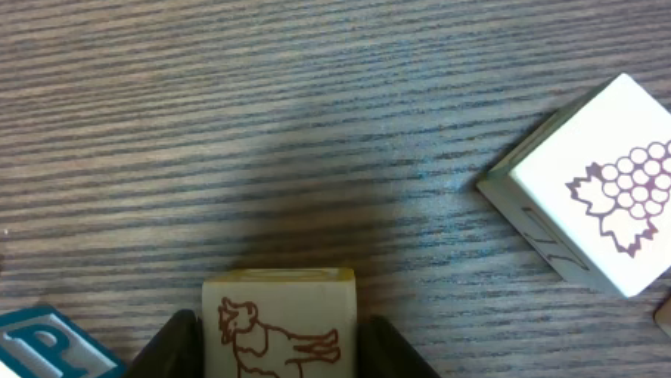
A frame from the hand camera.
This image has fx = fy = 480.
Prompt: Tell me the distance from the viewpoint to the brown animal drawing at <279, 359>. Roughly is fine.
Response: Roughly 8 centimetres from the viewpoint.

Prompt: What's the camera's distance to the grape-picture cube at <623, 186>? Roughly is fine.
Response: 9 centimetres.

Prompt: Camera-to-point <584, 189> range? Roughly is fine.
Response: I'd say 9 centimetres.

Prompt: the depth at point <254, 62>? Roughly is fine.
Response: Somewhere near 13 centimetres.

